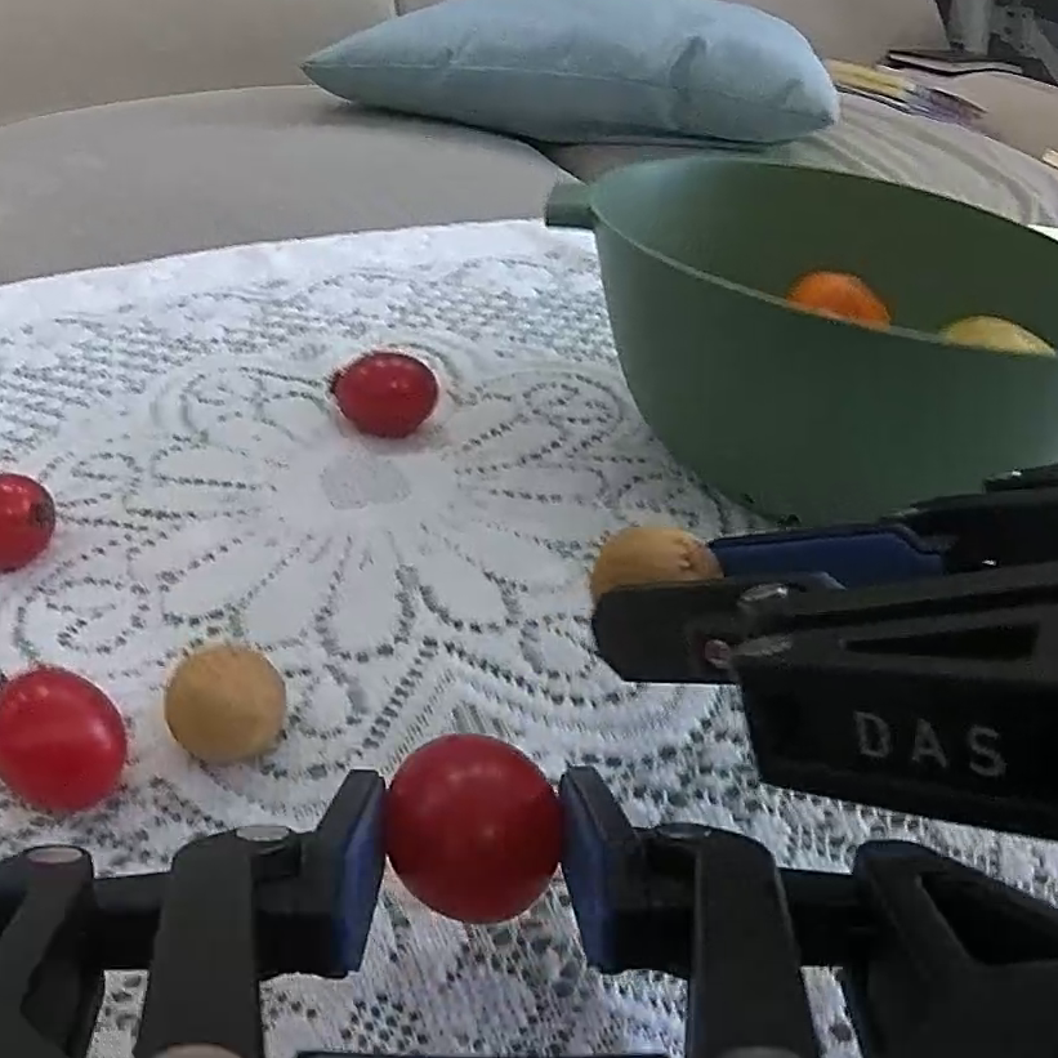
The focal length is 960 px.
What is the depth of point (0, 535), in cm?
25.2
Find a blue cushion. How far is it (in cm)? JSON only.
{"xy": [580, 59], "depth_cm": 71.5}
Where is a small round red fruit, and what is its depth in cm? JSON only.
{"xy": [387, 397], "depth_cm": 31.9}
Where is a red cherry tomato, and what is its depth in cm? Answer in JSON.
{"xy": [473, 821], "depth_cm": 13.4}
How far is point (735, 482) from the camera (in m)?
0.28
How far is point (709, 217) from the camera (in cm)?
36.0
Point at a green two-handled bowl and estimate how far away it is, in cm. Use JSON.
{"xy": [802, 414], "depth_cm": 24.2}
